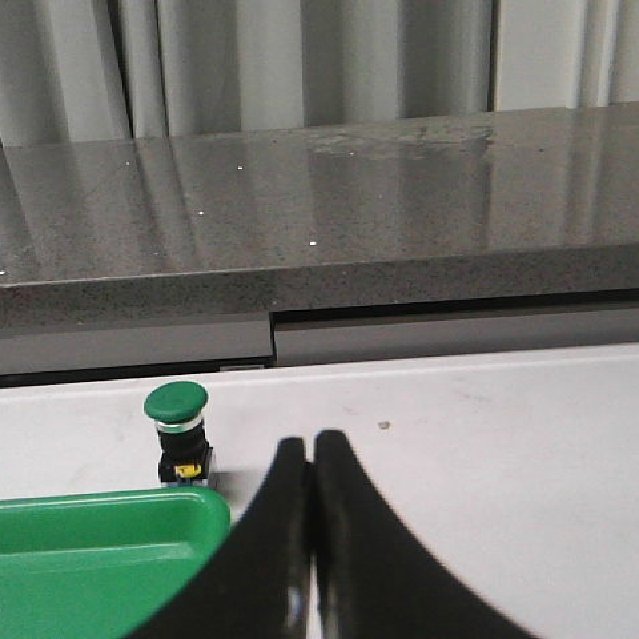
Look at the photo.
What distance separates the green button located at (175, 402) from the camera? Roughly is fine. roughly 40 cm
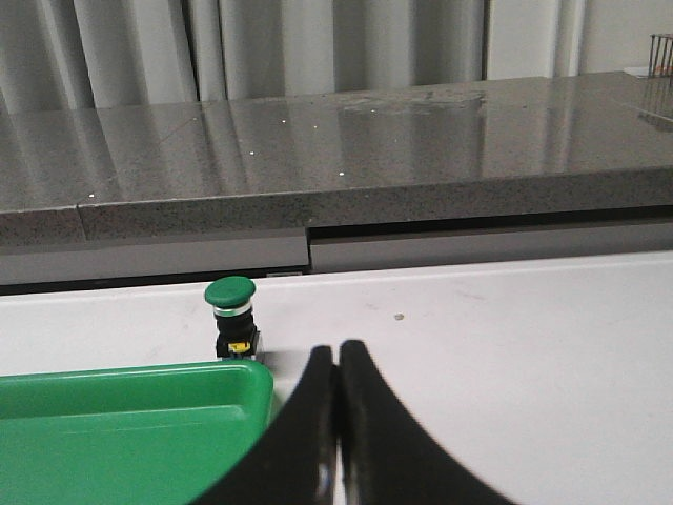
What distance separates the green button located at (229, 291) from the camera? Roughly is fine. roughly 39 cm
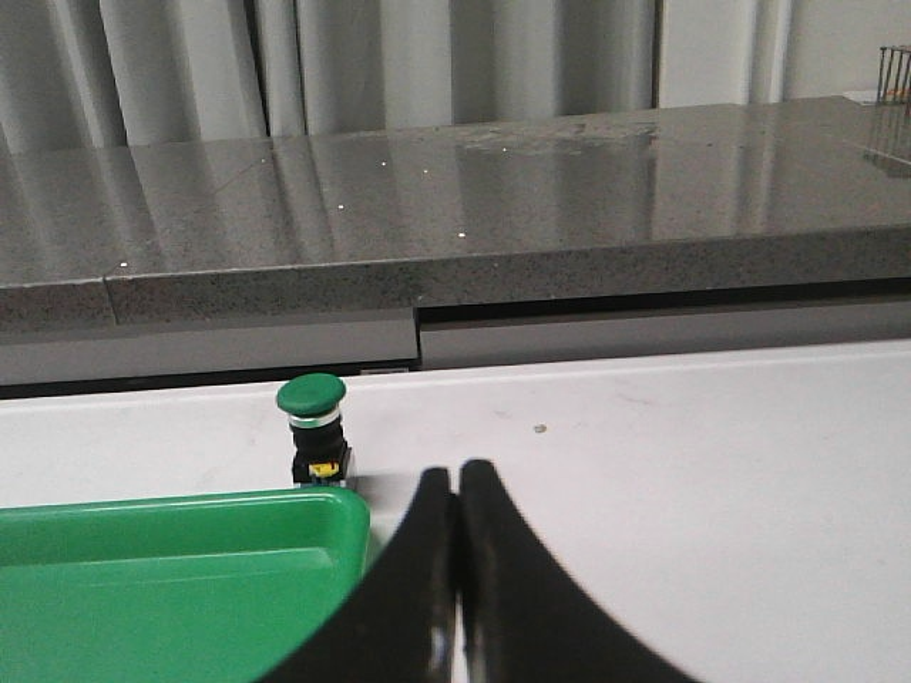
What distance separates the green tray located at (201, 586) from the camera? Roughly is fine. roughly 37 cm
